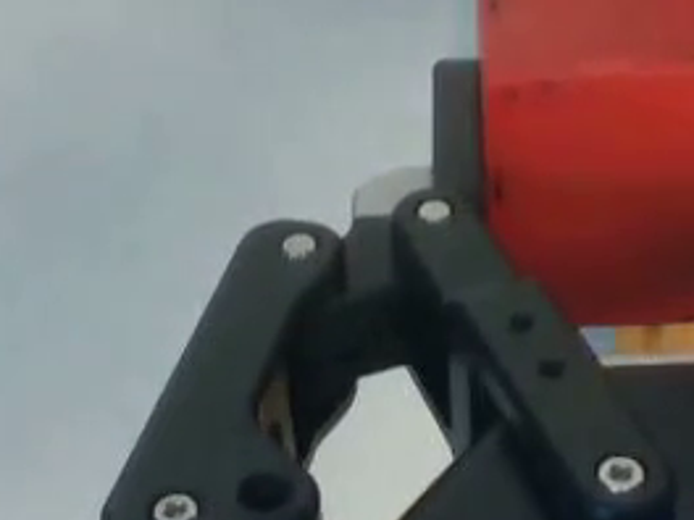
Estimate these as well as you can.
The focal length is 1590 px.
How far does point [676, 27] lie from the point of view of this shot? about 7.6 inches
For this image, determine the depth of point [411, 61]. about 14.6 inches
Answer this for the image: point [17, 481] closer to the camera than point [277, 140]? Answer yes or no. no
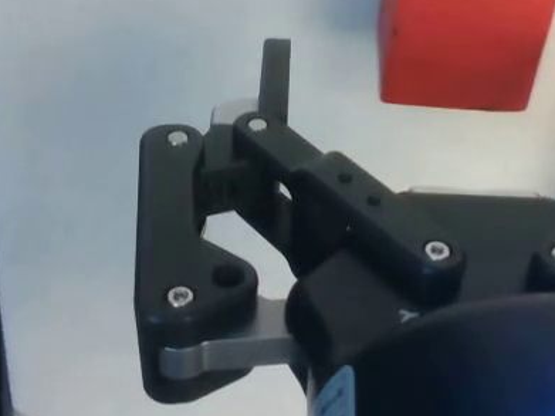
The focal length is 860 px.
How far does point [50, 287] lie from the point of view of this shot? about 17.2 inches
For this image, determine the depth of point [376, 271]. about 5.6 inches
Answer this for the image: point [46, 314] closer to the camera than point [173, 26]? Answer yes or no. no
